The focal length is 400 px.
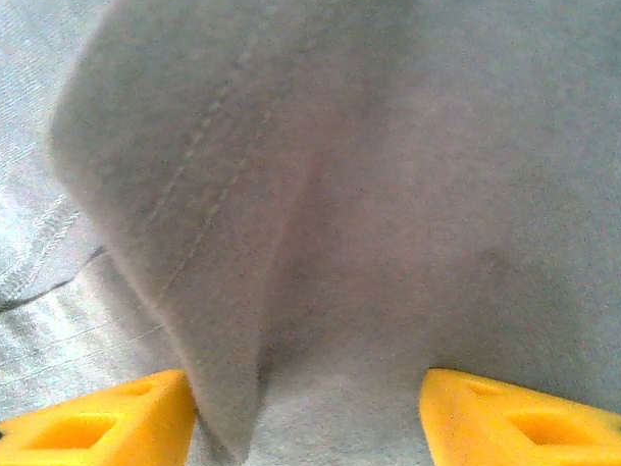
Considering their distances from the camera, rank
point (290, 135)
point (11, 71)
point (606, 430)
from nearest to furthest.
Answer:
point (606, 430)
point (290, 135)
point (11, 71)

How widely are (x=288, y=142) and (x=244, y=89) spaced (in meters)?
0.014

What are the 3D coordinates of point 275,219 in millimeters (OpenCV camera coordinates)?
(-8, -3, 89)

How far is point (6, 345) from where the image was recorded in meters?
0.123

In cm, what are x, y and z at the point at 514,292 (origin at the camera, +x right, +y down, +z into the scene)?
(4.2, 1.2, 8.2)

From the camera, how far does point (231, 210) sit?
0.087 m

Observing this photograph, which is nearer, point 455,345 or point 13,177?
point 455,345

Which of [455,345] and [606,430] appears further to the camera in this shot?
[455,345]

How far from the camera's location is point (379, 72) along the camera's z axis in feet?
0.262

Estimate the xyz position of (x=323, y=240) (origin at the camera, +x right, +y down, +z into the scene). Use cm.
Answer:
(0.3, 0.2, 9.0)

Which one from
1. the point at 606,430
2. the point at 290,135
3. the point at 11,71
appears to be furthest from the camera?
the point at 11,71

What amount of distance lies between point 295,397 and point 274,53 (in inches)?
3.12

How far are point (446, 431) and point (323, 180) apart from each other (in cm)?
5.8

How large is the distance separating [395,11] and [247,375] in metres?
0.087

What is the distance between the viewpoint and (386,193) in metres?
0.085

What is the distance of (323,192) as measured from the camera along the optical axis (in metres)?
0.087

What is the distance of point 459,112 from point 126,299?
9.3 cm

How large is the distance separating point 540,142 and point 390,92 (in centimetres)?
3.1

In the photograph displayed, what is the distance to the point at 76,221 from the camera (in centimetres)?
10.8

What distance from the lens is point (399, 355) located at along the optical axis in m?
0.090

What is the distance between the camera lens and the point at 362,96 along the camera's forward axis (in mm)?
81

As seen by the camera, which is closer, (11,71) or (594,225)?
(594,225)

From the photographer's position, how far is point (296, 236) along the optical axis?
91 millimetres
